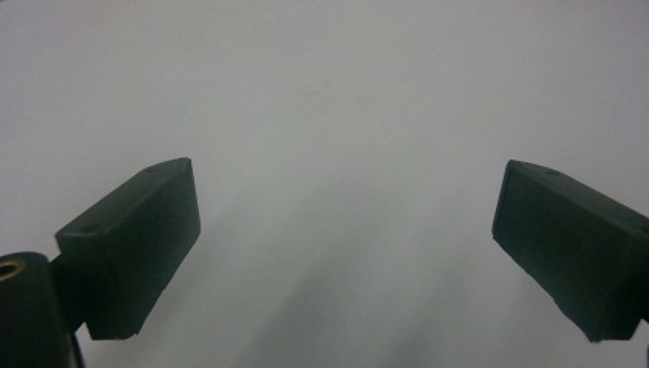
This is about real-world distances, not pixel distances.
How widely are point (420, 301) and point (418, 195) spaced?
0.162 ft

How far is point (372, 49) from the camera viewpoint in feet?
0.761

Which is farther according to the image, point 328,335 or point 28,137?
point 28,137

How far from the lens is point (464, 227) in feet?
0.468

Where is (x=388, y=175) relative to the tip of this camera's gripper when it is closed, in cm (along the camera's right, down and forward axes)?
(2.1, -0.6, 5.1)

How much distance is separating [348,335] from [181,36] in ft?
0.819

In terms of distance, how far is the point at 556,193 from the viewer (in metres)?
0.073

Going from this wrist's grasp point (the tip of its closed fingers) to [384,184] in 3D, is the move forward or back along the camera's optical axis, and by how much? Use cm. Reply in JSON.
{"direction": "forward", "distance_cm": 4.7}

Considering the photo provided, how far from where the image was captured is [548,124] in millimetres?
178

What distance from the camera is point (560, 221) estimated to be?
7.2cm

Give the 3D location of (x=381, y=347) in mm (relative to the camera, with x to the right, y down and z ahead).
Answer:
(20, 57, 115)

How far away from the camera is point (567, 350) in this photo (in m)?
0.112

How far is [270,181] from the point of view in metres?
0.163

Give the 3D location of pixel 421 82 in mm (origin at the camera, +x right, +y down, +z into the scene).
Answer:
(60, -64, 206)

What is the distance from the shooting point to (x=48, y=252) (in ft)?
0.472

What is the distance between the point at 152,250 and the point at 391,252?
91 millimetres

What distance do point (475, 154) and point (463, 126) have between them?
0.066 ft

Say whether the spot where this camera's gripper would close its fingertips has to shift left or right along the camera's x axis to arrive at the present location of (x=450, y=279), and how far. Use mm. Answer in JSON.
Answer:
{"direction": "right", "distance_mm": 39}

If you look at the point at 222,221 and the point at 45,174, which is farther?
the point at 45,174

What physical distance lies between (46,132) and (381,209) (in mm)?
199

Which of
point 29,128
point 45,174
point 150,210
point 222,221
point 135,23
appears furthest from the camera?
point 135,23

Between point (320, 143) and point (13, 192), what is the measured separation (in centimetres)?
15.8

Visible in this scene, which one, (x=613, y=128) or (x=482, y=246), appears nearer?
(x=482, y=246)

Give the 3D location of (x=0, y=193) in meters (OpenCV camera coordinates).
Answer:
(-0.163, 0.005, 0.166)

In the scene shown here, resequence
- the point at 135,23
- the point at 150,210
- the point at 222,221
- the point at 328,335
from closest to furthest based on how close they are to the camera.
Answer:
the point at 150,210 < the point at 328,335 < the point at 222,221 < the point at 135,23

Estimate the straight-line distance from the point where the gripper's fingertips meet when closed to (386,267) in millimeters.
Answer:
41

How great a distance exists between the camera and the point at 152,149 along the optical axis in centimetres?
18.1
